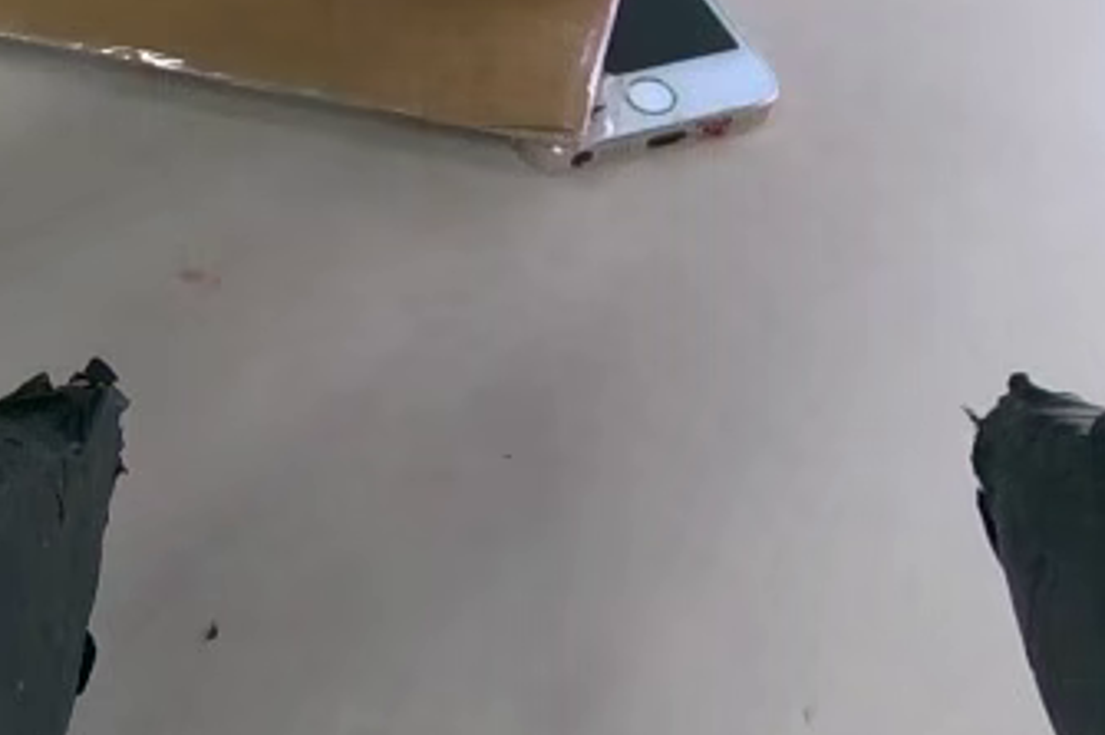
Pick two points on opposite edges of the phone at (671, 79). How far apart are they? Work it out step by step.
Actual size: about 3.3 cm
Edges: (607, 48), (758, 122)
Size in the image = sqrt((758 - 607)^2 + (122 - 48)^2) = 168 px
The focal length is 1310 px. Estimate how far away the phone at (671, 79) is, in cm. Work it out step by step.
Distance from the camera = focal length * actual size / size in the image = 1310 * 3.3 / 168 = 25.7 cm
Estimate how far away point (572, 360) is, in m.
0.218
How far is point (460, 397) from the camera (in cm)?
21.2
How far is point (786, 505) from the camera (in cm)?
19.9
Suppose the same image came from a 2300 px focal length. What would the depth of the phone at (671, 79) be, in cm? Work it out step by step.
Distance from the camera = focal length * actual size / size in the image = 2300 * 3.3 / 168 = 45.2 cm
